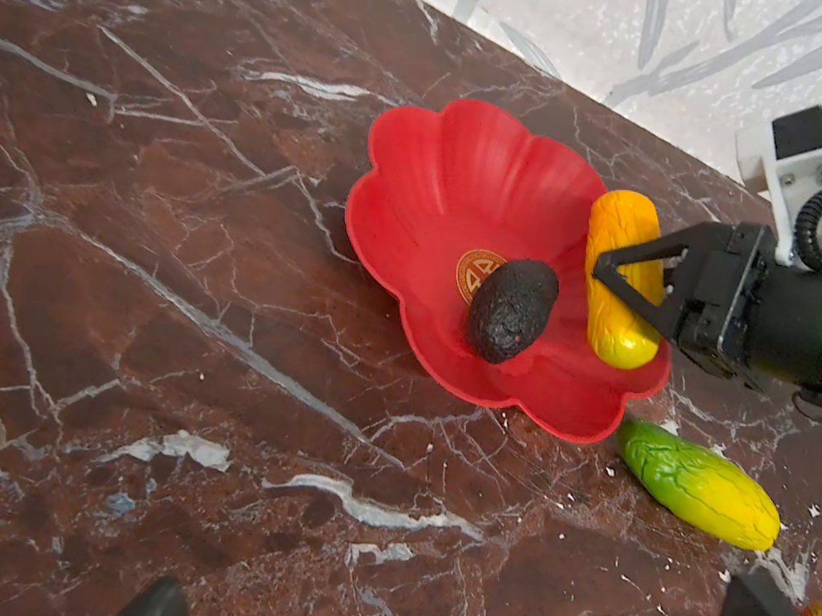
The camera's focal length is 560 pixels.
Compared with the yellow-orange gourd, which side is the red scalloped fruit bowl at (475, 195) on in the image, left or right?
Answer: Left
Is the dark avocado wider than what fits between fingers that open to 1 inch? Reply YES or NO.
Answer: YES
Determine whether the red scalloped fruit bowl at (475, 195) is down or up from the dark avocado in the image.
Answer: Up
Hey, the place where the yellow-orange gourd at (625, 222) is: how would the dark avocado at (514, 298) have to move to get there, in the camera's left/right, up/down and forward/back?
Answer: 2.9 inches right, 1.8 inches up, 0.4 inches forward
